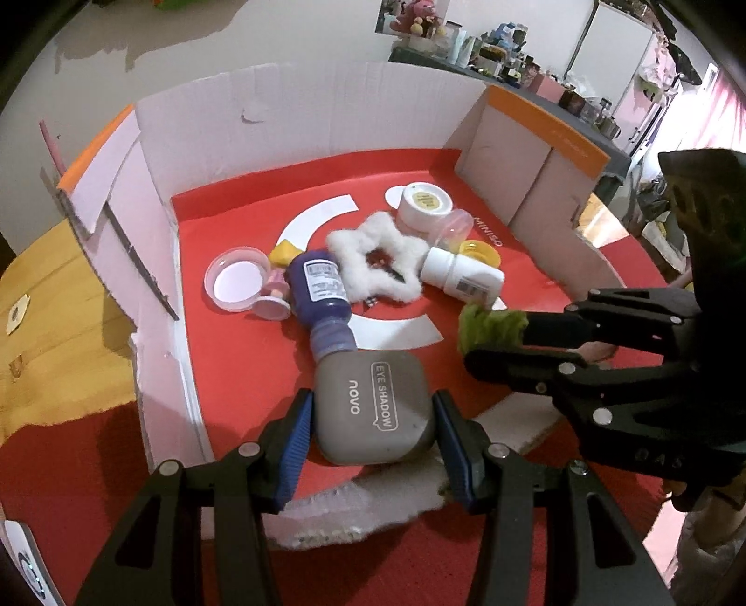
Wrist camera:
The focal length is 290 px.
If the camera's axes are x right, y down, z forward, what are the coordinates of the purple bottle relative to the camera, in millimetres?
(-23, -7, 128)

